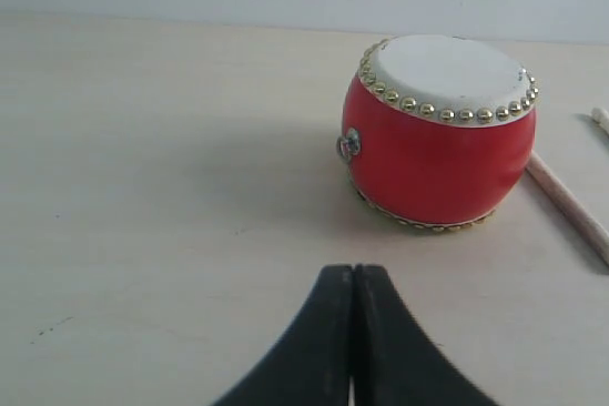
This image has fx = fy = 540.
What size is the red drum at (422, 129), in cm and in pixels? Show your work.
Physical size ≈ 13.5 cm
Edges: (343, 115), (532, 149)
Size in pixels = √((532 − 343)² + (149 − 115)²) = 192 px
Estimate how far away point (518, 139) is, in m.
0.365
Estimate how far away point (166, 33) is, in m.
0.638
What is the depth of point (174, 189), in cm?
41.1
